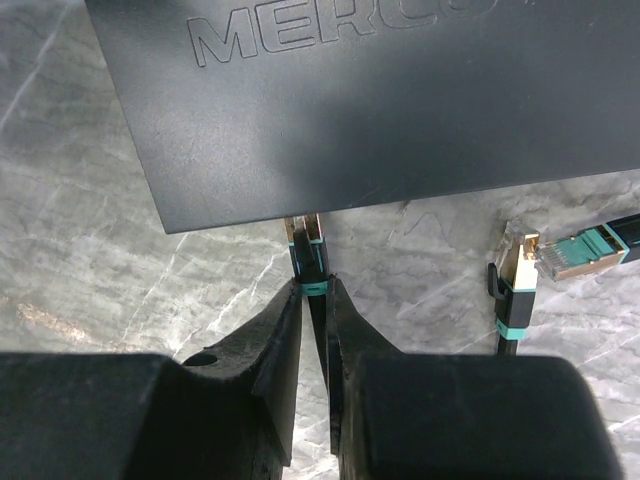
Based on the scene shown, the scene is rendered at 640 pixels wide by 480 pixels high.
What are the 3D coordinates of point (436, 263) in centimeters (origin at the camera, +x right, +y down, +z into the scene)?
(4.1, 1.0, 14.7)

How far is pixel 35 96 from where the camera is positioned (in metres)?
0.132

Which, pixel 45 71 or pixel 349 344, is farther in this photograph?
pixel 45 71

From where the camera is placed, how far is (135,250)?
153 mm

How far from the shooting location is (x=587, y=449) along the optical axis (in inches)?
1.18

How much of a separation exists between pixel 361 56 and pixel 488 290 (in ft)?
0.306

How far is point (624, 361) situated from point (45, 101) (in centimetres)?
23.9

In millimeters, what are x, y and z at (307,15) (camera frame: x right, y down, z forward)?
(-5, -55, 96)

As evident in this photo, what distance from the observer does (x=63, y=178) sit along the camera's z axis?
143 millimetres

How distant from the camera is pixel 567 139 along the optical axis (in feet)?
0.335

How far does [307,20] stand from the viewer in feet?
0.318

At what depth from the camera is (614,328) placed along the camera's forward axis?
0.501 feet

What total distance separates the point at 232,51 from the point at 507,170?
0.262ft

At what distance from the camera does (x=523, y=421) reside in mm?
30

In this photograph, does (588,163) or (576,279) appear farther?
(576,279)

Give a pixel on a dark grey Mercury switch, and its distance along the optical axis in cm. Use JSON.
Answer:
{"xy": [400, 111], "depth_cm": 10.4}

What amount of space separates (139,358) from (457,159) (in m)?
0.095

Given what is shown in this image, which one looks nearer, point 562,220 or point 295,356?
point 295,356
